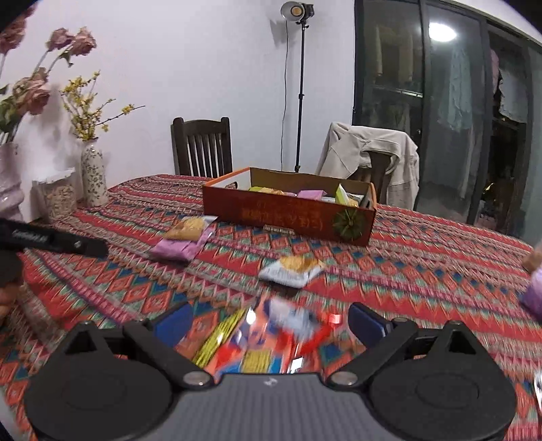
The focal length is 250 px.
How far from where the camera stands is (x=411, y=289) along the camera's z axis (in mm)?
306

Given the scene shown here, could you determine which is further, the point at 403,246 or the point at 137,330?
the point at 403,246

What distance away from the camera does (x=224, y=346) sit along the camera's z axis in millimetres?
192

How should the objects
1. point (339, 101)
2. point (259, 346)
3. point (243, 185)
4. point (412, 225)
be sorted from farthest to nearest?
point (339, 101) > point (243, 185) > point (412, 225) > point (259, 346)

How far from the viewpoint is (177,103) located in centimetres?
89.8

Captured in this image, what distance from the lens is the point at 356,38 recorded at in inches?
55.02

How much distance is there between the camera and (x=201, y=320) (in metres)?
0.250

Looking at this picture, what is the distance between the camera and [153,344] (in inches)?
2.78

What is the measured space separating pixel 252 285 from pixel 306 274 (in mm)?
69

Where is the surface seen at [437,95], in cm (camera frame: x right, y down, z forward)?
(132.4, -119.3, 142.5)

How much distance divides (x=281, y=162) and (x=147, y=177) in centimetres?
125.1

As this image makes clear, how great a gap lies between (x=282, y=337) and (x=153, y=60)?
1.046m

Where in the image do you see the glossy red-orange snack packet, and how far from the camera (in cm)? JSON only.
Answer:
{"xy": [257, 349], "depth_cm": 19.0}

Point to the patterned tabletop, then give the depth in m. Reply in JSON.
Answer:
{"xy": [423, 271], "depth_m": 0.345}

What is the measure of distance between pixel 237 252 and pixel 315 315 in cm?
19.4

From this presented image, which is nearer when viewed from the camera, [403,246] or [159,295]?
[159,295]

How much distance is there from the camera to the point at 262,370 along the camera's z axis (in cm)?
17.2

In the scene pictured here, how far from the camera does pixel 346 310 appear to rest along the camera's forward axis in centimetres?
27.2

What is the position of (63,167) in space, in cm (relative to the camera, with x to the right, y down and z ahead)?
(-62.1, -23.2, 53.2)
